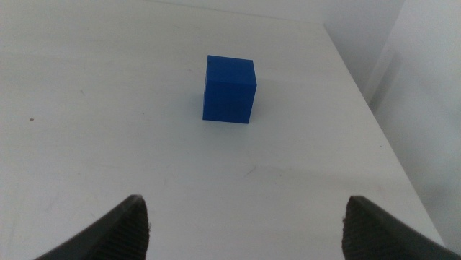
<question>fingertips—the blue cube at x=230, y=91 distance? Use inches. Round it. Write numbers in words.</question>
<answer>nine inches</answer>
